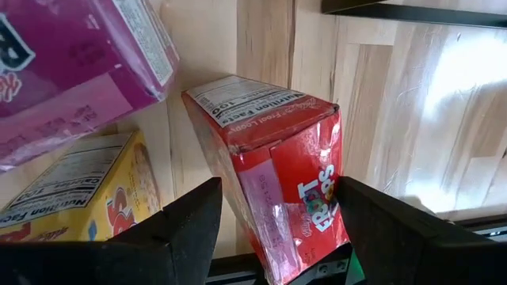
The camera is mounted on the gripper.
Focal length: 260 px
which way in the cam pic up or down so the jaws face the magenta box at column 71, row 55
up

gripper cam: up or down to line up with the red box at column 276, row 150?
up

Would the gripper have to move left or right to meet the magenta box at column 71, row 55?
left

Measure the gap from the fingertips to the yellow box at column 79, row 190.
0.092 metres

Could you tell me how far to the left or right the red box at column 276, row 150 is from the fingers?
left 0.004 metres

